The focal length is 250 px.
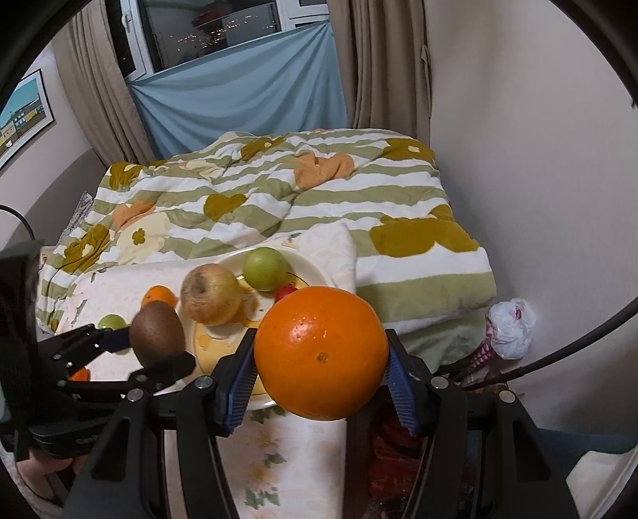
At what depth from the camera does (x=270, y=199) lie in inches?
26.87

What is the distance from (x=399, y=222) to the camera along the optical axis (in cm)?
50.6

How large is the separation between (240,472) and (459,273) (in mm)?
443

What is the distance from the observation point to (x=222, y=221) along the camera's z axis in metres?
0.646

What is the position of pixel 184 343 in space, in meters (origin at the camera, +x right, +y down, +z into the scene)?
(-0.104, 0.054, 0.162)

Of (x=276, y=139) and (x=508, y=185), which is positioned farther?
(x=276, y=139)

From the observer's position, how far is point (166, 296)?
11.03 inches

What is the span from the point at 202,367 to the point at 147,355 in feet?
0.375

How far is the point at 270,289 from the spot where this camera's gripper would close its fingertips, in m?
0.163

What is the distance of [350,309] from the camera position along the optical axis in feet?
0.314

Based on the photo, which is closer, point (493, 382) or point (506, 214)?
point (493, 382)

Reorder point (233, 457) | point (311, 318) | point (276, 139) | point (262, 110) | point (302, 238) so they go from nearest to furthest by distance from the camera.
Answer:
point (311, 318)
point (233, 457)
point (302, 238)
point (276, 139)
point (262, 110)

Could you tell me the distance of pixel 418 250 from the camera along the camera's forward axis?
434mm

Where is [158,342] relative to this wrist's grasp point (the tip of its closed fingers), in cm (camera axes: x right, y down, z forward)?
(-11.6, 1.3, 1.5)

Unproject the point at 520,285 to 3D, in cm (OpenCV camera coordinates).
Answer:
(54.4, 3.2, 49.8)

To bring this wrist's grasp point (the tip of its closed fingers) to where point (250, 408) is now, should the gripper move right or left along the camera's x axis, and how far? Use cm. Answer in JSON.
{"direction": "left", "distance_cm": 6.3}

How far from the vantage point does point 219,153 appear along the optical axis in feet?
3.305

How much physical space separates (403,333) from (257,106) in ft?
4.646

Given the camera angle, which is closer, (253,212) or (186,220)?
(253,212)

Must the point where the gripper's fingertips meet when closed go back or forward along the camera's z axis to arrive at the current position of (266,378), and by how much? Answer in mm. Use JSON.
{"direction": "back", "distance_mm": 39}

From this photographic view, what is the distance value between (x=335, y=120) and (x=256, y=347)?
1498 mm

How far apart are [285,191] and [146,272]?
480 mm

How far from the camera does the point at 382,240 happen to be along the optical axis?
48.9 centimetres

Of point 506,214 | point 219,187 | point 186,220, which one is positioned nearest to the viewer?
point 506,214

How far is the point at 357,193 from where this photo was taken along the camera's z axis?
0.715m

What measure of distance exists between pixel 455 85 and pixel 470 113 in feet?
0.538

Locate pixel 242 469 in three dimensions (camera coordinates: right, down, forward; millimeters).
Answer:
(-77, 196, 177)
